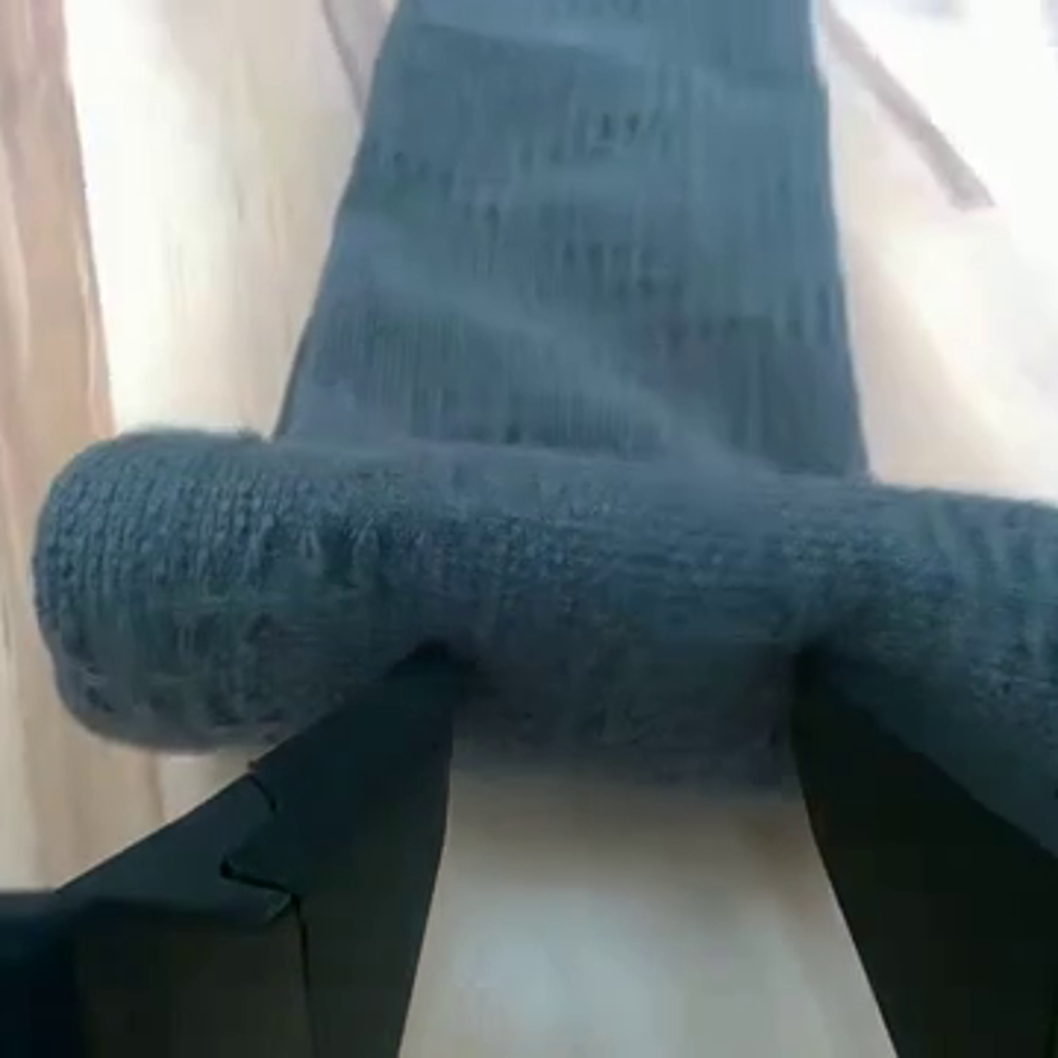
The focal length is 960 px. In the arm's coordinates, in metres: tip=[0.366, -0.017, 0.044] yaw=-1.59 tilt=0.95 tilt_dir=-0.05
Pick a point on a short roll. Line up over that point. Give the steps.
Short roll: at (592, 630)
Spot straight below the gripper: (637, 697)
Error right in the picture ≈ -0.006 m
Error up in the picture ≈ 0.005 m
Picture right, in the arm's axes = (cos(yaw), sin(yaw)) = (cos(-1.59), sin(-1.59)) = (-0.019, -1.000)
Picture up, in the arm's axes = (-sin(yaw), cos(yaw)) = (1.000, -0.019)
Move = error right × picture right + error up × picture up = -0.006 × (-0.019, -1.000) + 0.005 × (1.000, -0.019) = (0.005, 0.006) m
Target = tip + move = (0.366, -0.017) + (0.005, 0.006) = (0.371, -0.011) m
Distance to move = √(0.005² + 0.006²) = 0.008 m
Lined up already (within 0.02 m)? 0.008 < 0.02, so yes
